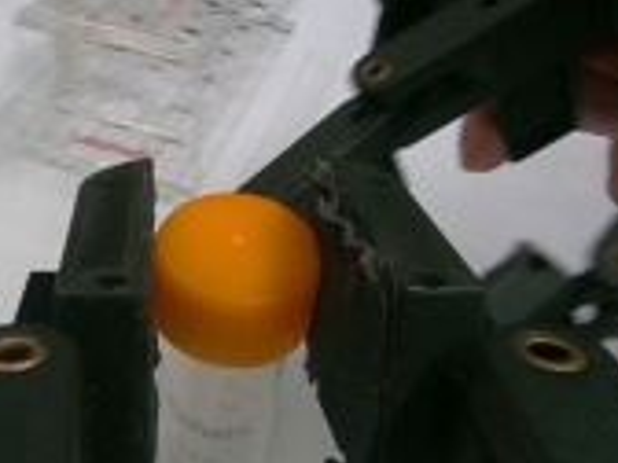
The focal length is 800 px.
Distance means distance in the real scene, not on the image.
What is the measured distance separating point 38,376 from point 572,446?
0.139 ft

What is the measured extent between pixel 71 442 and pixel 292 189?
0.282 ft

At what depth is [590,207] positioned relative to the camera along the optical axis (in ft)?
1.23

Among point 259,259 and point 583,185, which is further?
point 583,185

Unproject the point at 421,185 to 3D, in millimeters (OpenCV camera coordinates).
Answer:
(47, -21, 367)

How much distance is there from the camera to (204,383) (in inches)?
3.77

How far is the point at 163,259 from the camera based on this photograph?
91 millimetres

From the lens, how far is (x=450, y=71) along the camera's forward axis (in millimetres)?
161

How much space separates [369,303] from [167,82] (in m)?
0.27

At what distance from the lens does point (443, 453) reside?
3.30 inches

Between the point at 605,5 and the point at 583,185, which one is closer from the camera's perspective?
the point at 605,5

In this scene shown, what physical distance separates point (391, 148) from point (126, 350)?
95 millimetres

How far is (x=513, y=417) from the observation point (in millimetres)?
69

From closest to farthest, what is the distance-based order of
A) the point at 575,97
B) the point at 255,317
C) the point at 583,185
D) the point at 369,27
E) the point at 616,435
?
1. the point at 616,435
2. the point at 255,317
3. the point at 575,97
4. the point at 583,185
5. the point at 369,27

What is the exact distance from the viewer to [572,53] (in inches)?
6.66

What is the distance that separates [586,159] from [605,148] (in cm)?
1.9

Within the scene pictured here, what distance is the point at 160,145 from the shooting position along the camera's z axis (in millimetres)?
335

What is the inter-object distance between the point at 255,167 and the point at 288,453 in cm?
14.1

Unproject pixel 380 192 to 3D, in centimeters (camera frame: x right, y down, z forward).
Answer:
(0.8, -0.5, 9.6)

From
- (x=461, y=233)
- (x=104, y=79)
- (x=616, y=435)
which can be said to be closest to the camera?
(x=616, y=435)

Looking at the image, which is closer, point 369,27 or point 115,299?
point 115,299

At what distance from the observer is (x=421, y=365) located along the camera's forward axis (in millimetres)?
79

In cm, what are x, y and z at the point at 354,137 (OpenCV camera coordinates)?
(0.8, -1.8, 15.4)
